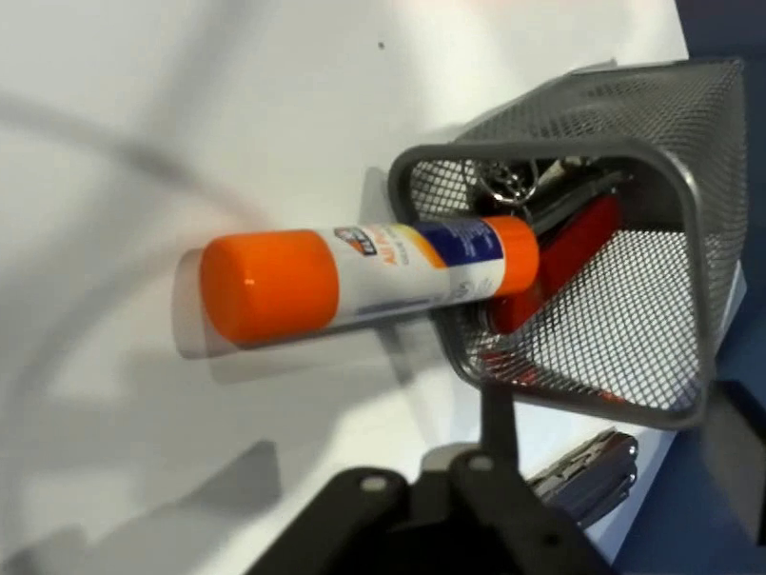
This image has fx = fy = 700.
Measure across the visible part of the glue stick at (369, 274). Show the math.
True span ≈ 2.4 cm
Endpoints: (365, 226), (373, 317)
Span in the image = √((373 − 365)² + (317 − 226)²) = 91 px
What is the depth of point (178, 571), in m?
0.19
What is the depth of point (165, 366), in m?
0.18
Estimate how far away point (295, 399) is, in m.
0.21
